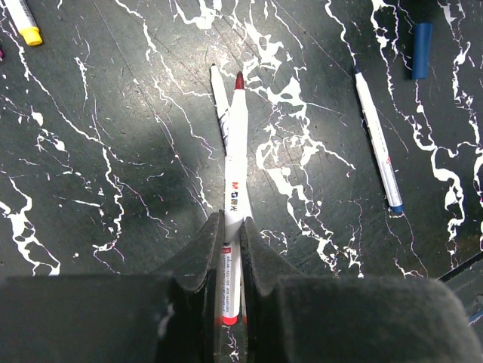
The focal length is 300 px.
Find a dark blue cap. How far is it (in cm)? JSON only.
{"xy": [425, 28], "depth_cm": 23.4}
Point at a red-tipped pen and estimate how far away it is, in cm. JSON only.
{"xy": [238, 85], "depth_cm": 12.2}
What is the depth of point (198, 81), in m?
0.215
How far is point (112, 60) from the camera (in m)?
0.200
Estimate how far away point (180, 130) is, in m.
0.219
